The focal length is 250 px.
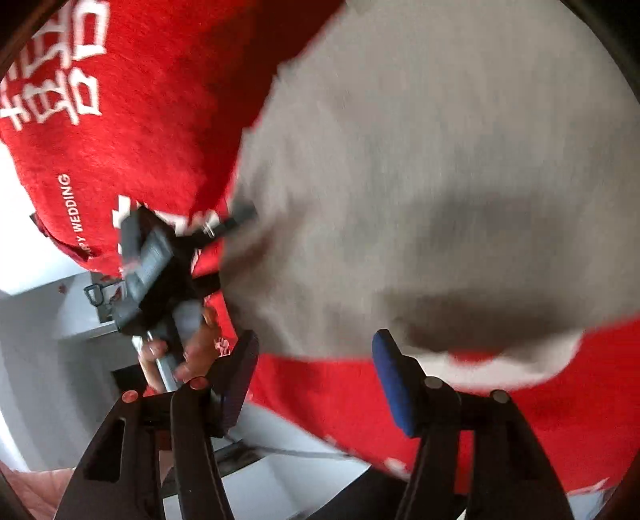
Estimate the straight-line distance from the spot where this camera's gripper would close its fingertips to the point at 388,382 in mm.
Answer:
48

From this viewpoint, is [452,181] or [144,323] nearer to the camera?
[452,181]

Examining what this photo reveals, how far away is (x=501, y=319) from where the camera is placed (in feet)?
0.323

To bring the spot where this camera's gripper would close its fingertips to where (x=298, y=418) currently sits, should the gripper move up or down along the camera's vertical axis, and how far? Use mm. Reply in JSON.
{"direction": "down", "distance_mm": 193}

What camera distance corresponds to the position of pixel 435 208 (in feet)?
0.390

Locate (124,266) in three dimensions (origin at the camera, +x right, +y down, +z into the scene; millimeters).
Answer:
(-163, -4, 160)

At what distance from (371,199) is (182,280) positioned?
14.3 cm

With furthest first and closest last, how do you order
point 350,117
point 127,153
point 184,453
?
point 127,153 → point 350,117 → point 184,453

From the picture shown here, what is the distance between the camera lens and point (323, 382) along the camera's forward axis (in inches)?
9.95

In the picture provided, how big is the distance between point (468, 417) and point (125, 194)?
1.785ft

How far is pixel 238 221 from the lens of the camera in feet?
0.515

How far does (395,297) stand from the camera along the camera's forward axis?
0.146 m

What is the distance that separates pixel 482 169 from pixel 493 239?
3.6cm

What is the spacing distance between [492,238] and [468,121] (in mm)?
64

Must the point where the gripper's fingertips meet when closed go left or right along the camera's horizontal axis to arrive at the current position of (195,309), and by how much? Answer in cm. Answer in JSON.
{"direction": "left", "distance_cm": 10.5}

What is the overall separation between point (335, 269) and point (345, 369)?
4.14 inches

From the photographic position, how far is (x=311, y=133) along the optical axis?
0.179 m

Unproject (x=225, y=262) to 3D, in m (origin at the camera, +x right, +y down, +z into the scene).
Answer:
(-0.094, -0.008, 0.238)

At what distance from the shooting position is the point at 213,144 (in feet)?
0.934

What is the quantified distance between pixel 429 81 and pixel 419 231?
0.313 feet

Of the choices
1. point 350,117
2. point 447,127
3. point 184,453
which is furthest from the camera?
point 350,117

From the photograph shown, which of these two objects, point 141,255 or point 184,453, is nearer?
point 184,453

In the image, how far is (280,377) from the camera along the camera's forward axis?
35.2 centimetres

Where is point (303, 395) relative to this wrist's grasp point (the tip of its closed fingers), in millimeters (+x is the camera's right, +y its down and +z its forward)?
(-19, 129, 169)

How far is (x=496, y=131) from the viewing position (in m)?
0.083

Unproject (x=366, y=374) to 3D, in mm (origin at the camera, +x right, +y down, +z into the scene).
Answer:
(42, 89, 195)

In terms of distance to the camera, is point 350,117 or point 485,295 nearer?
point 485,295
